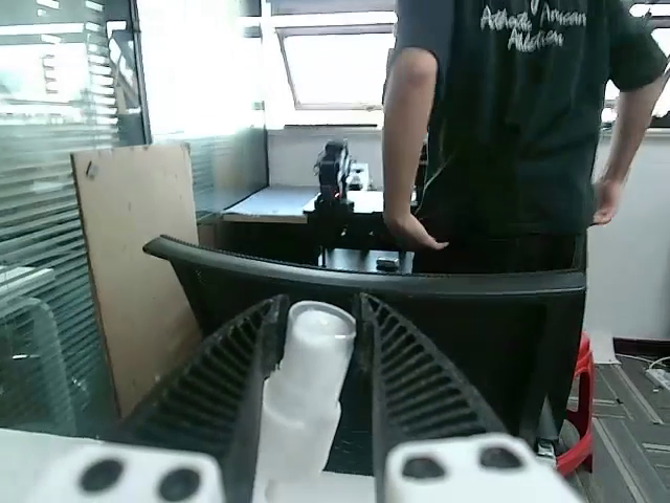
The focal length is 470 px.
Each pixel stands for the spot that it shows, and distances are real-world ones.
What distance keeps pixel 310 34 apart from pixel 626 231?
167.4 centimetres

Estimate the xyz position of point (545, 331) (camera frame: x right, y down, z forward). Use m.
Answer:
(0.215, 0.084, 0.502)

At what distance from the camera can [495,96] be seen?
2.748ft

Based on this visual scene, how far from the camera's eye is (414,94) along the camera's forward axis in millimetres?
738

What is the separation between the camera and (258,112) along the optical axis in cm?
208.8

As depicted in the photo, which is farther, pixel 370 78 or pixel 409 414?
pixel 370 78

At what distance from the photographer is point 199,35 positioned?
5.225 feet

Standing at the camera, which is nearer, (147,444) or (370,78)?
(147,444)

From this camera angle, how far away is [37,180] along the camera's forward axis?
1.022 m

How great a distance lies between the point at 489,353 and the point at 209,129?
1.436 metres

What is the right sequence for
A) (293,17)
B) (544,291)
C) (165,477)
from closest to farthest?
1. (165,477)
2. (544,291)
3. (293,17)

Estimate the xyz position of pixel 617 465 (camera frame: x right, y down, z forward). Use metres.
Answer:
(0.913, 0.711, 1.572)

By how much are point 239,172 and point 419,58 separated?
132.5cm

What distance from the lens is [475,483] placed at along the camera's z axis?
74mm

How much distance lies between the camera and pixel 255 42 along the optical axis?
2.026m

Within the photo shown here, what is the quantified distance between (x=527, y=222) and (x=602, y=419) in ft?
4.305

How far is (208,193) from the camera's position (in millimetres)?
1697

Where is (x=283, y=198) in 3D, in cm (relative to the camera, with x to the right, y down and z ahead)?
(-26.3, -23.5, 207.3)

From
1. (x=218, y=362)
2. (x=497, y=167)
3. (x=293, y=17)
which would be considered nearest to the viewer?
(x=218, y=362)

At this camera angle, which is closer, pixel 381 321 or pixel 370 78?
pixel 381 321

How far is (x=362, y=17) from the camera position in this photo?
2108 mm

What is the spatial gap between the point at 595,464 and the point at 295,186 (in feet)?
5.566

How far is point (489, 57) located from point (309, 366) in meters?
0.817
